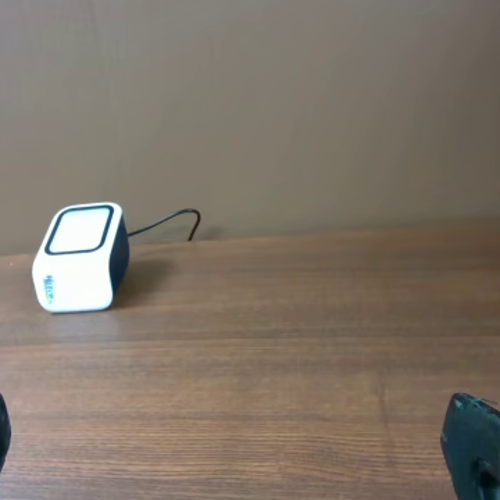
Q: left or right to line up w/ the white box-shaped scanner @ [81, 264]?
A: left
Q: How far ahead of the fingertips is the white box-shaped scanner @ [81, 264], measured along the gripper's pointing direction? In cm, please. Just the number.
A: 36.3
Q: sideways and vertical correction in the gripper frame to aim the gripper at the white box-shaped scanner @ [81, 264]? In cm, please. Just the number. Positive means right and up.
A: [-16.0, -14.7]
